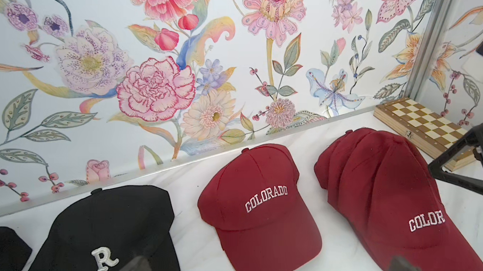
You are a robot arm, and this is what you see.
Query: i need the depth for the red cap near (252, 204)
Answer in a sentence.
Result: Relative to the camera, the red cap near (252, 204) sits at a depth of 15.2 inches.
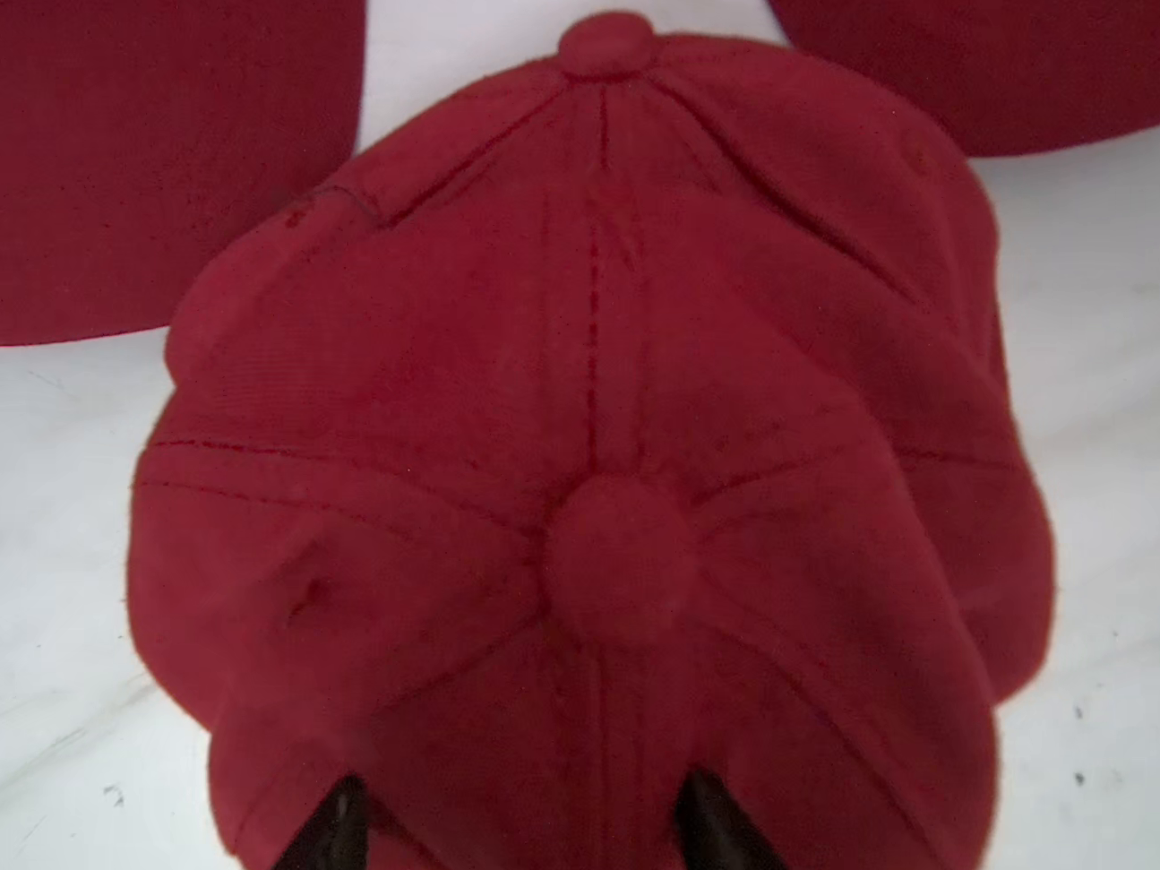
Query: i need the depth for the dark red cap near (1047, 50)
Answer in a sentence.
Result: Relative to the camera, the dark red cap near (1047, 50) sits at a depth of 5.2 inches.
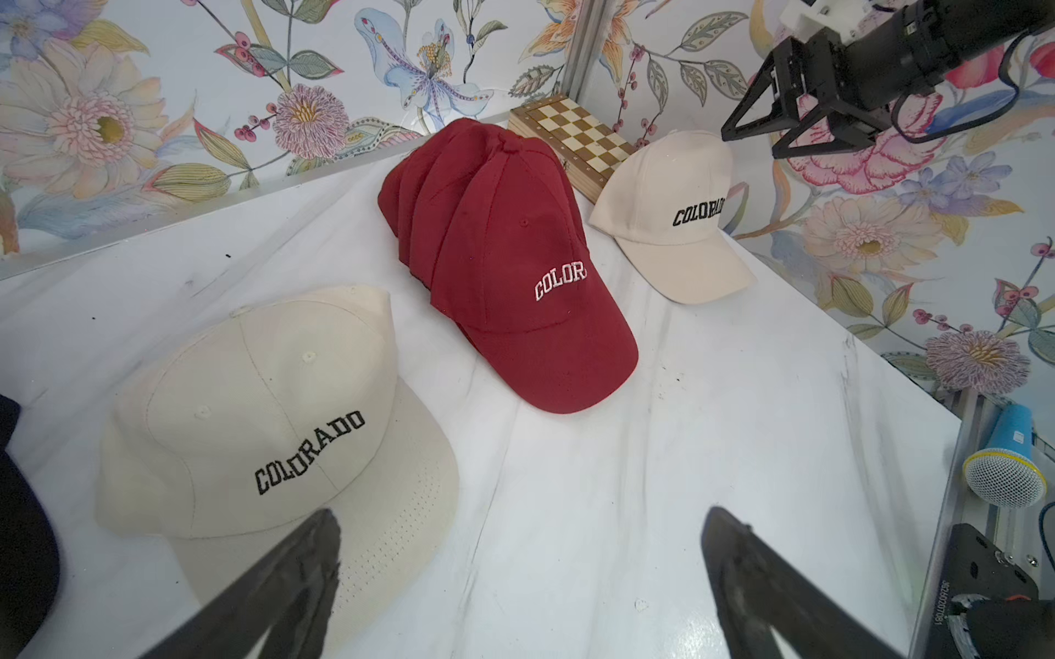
Query: i need the depth for the red cap near (518, 286)
Answer in a sentence.
Result: Relative to the camera, the red cap near (518, 286) sits at a depth of 12.7 inches.
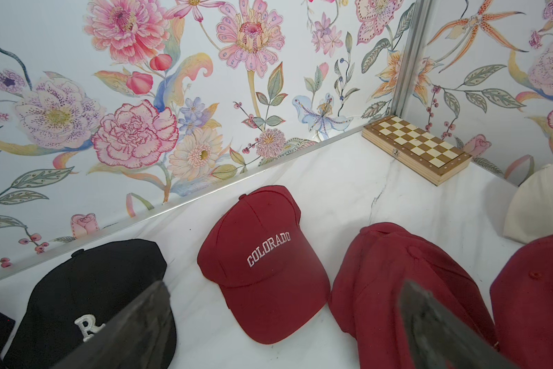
Query: i need the depth for the black cap near (90, 287)
Answer in a sentence.
Result: Relative to the camera, the black cap near (90, 287) sits at a depth of 12.5 inches.
